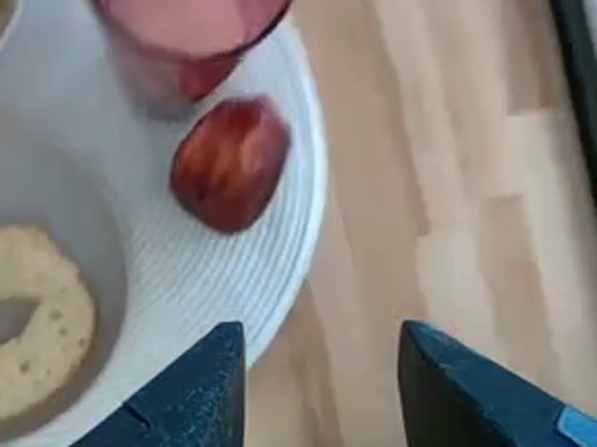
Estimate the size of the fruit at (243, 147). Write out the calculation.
True size ≈ 7.4 cm
Opposite edges: (195, 214), (273, 106)
Apparent size = √((273 - 195)² + (214 - 106)²) = 133 px
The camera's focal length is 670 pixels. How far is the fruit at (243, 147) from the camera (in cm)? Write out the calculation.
Distance from the camera = focal length × true size / apparent size = 670 × 7.4 / 133 = 37.3 cm
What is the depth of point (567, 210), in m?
0.467
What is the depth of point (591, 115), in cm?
46.3
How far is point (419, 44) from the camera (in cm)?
45.3
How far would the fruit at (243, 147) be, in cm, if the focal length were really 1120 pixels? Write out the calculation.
Distance from the camera = focal length × true size / apparent size = 1120 × 7.4 / 133 = 62.3 cm
